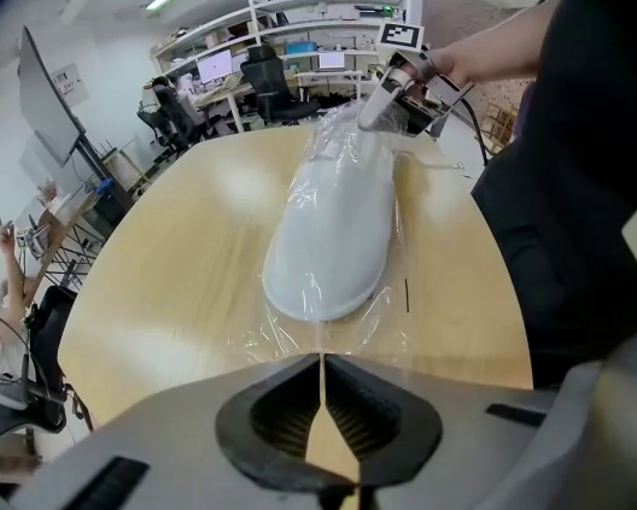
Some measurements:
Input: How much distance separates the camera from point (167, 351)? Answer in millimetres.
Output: 123
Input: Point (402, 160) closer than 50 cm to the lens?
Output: yes
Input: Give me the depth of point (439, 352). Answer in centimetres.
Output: 10.8
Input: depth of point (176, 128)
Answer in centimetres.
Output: 155.6
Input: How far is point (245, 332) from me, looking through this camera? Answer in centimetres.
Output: 13.1
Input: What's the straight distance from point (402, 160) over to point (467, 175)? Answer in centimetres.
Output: 195.3
